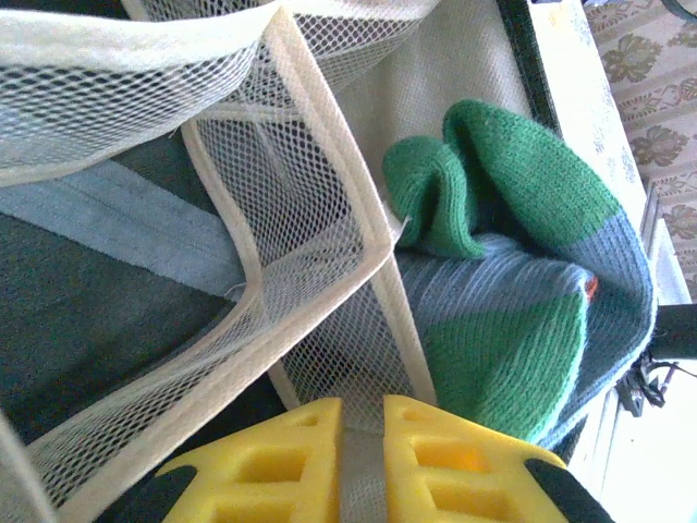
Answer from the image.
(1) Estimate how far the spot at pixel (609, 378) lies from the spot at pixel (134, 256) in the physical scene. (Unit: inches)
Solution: 5.6 inches
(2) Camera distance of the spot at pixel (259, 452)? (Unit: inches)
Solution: 2.9 inches
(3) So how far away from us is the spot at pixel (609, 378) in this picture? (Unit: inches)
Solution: 4.0 inches
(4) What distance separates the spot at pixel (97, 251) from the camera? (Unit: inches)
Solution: 5.1 inches
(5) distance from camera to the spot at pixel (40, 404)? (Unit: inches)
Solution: 4.3 inches
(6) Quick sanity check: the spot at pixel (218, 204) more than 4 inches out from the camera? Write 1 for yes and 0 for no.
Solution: 1
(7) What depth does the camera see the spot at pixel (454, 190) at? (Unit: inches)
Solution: 4.3 inches
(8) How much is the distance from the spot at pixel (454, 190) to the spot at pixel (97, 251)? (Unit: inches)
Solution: 4.2 inches
